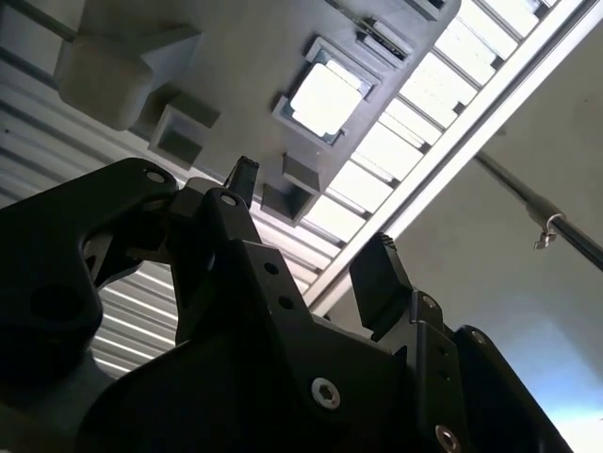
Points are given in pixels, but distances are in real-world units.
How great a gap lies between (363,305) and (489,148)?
123.8 centimetres

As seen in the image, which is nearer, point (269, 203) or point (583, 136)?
point (269, 203)

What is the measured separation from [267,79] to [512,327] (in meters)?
1.794

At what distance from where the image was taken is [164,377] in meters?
0.062

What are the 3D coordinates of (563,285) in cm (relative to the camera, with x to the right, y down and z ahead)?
(109.8, 24.8, 154.0)

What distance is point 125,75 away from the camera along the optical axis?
0.146m

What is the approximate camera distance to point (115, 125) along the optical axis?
6.15 inches

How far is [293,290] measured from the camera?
0.273ft

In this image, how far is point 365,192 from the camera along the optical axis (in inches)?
13.29

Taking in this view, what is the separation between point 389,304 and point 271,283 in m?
0.054

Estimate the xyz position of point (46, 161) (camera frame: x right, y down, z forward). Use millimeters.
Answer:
(-217, -55, 316)

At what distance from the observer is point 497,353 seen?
0.349 feet

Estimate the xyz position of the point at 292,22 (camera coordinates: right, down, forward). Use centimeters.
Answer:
(-0.6, -14.2, 25.9)

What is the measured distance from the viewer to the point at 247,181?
0.129 m

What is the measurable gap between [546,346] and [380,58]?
197.1 centimetres

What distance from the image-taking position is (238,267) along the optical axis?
0.084 metres

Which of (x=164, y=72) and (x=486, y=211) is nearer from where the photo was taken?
(x=164, y=72)

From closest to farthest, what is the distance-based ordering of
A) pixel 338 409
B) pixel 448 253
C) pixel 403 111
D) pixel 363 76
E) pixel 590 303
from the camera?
pixel 338 409 → pixel 363 76 → pixel 403 111 → pixel 448 253 → pixel 590 303

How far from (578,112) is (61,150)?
1.365 meters

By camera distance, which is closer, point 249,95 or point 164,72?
point 164,72

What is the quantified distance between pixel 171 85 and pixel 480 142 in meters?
0.255

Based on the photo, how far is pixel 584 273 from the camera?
4.926ft

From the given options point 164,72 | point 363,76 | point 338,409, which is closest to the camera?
point 338,409
